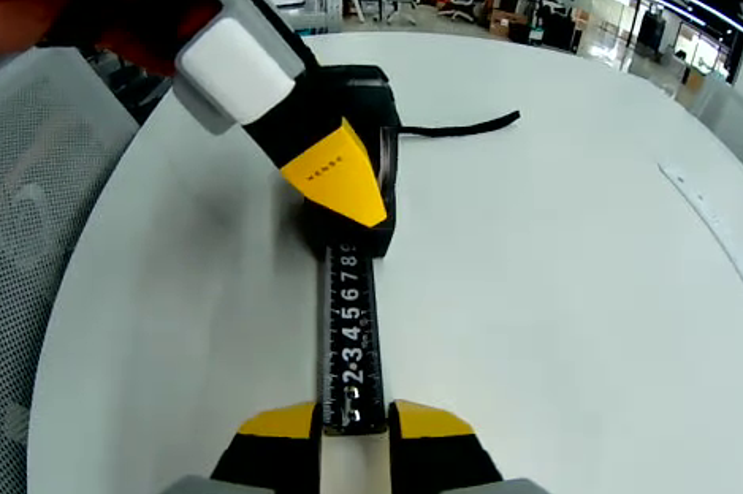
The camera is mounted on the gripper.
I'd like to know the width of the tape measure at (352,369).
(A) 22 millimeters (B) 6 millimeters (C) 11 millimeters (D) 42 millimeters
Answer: A
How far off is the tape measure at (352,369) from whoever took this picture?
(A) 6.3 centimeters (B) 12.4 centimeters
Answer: B
